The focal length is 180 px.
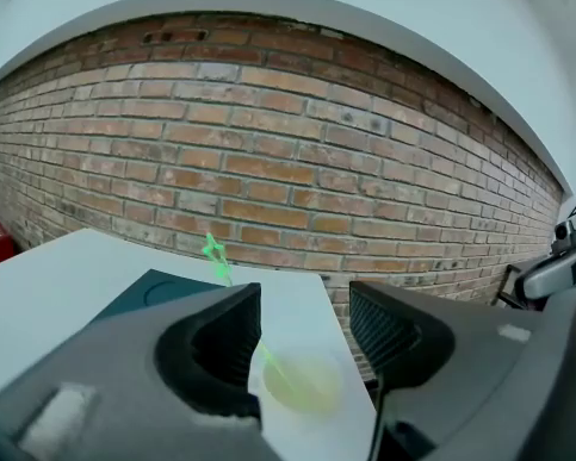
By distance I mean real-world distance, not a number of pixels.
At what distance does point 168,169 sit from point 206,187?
0.393ft

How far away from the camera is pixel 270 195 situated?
44.9cm

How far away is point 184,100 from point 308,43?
368 mm

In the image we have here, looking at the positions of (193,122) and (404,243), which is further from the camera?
(404,243)

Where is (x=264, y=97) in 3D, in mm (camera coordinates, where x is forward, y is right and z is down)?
(368, -65, -328)

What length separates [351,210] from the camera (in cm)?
47.2

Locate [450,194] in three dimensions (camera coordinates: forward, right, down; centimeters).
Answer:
(47.6, 56.0, -10.3)

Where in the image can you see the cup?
(303, 382)

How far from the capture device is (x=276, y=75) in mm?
350

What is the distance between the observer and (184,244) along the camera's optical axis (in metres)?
0.479

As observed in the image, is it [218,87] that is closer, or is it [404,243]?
[218,87]

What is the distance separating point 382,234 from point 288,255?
0.286m

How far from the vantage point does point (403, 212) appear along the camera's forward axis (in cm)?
48.5

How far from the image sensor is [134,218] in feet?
1.473

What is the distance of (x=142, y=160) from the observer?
15.72 inches

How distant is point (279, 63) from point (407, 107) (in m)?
0.390

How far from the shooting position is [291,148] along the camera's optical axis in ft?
1.357
